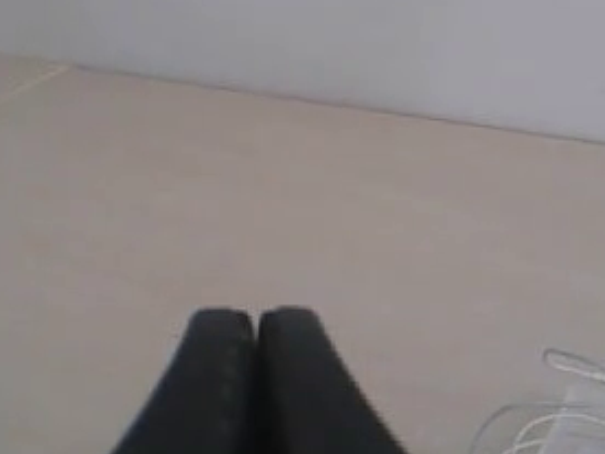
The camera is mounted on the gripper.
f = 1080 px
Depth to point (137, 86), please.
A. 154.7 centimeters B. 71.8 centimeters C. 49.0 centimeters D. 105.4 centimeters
D
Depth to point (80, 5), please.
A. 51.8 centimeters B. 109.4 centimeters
B
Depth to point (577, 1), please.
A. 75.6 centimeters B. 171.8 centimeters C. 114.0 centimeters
A
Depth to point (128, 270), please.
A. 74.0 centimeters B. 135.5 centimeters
A
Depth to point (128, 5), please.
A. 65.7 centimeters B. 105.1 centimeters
B
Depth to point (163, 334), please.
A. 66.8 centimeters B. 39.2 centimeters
A
